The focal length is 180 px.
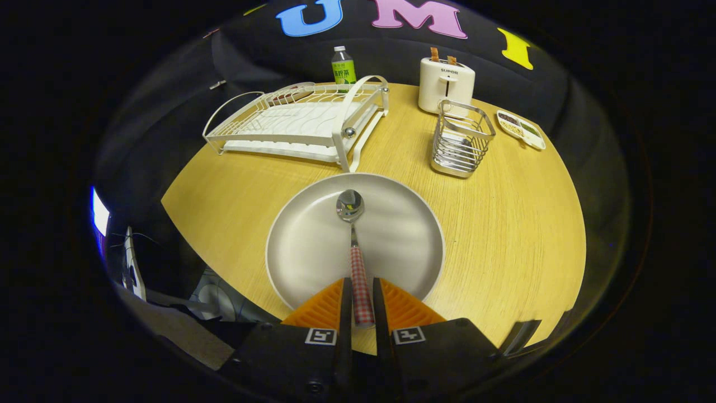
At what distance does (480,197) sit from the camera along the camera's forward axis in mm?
223

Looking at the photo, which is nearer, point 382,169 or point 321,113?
point 382,169

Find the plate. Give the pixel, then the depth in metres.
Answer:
[313, 245], 0.206 metres

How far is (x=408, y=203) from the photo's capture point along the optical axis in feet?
0.695

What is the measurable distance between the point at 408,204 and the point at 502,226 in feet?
0.458

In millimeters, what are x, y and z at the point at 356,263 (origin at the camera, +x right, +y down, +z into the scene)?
(-6, 59, 164)

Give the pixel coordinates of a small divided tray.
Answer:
(521, 129)

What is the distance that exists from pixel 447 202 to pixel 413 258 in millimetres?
101

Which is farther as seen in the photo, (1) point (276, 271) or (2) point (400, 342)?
(1) point (276, 271)

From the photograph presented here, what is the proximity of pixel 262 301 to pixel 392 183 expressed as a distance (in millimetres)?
241

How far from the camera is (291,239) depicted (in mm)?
208

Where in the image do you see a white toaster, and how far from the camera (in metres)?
[445, 84], 0.256 metres

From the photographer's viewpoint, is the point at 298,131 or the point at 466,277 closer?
the point at 466,277

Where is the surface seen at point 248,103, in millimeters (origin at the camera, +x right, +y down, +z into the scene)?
(-629, -663, 689)

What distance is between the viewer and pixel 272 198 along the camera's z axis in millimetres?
262

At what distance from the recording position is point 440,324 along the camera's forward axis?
0.066 meters

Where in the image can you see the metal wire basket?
(461, 139)

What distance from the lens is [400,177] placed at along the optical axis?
256 millimetres

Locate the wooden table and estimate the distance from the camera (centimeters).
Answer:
[503,224], 19.6 centimeters

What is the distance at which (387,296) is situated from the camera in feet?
0.366

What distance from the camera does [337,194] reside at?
0.235m

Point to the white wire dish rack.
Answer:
(296, 120)

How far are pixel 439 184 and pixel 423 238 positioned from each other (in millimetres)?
102
